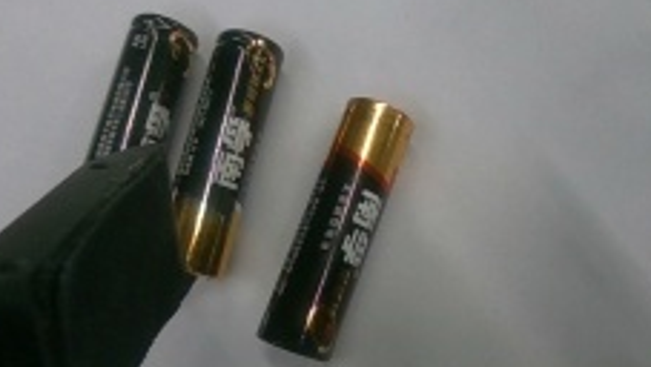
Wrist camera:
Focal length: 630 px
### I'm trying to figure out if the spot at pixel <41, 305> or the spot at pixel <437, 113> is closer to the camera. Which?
spot at pixel <41, 305>

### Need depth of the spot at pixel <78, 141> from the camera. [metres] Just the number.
0.139

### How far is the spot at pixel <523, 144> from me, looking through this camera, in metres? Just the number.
0.124

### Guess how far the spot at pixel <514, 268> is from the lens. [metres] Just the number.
0.118

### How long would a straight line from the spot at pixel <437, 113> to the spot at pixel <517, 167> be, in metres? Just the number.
0.020

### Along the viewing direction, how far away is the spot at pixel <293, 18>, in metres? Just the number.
0.139

